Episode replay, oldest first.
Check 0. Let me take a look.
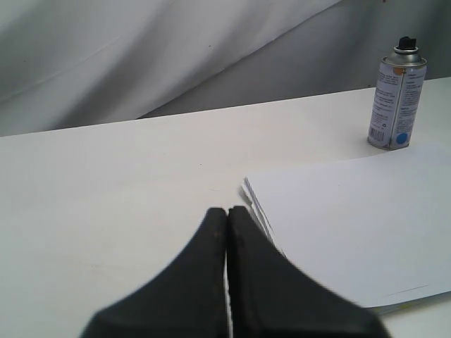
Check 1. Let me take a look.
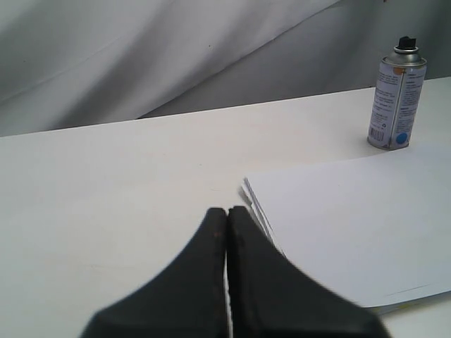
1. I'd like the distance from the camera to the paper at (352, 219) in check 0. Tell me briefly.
Roughly 0.402 m from the viewpoint.
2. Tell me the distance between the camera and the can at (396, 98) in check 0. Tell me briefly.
It's about 0.496 m away.
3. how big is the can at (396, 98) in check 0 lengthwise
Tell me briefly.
0.164 m, roughly.
